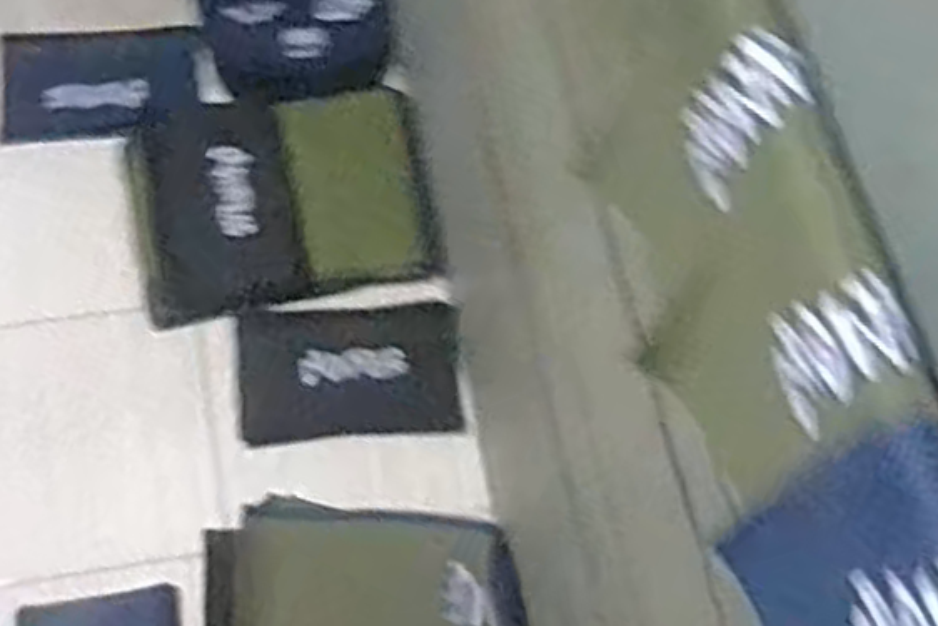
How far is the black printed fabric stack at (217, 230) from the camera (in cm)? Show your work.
Opposite edges: (194, 106), (232, 315)
Actual size ~ 33.4 cm
Size in pixels = sqrt((232 - 194)**2 + (315 - 106)**2) = 212 px
Focal length ~ 1130 px
Depth = focal length * actual size / size in pixels = 1130 * 33.4 / 212 = 178.0 cm
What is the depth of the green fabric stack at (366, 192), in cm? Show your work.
Opposite edges: (338, 95), (380, 284)
Actual size ~ 30.7 cm
Size in pixels = sqrt((380 - 338)**2 + (284 - 95)**2) = 194 px
Depth = focal length * actual size / size in pixels = 1130 * 30.7 / 194 = 178.8 cm
